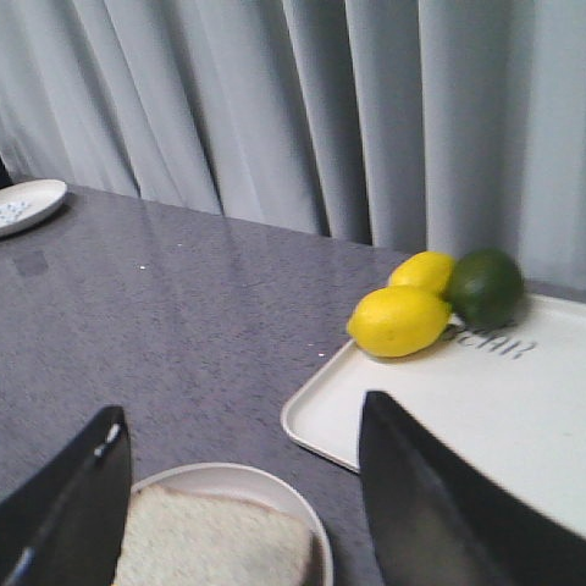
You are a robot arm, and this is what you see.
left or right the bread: left
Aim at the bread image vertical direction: down
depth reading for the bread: 38.1 cm
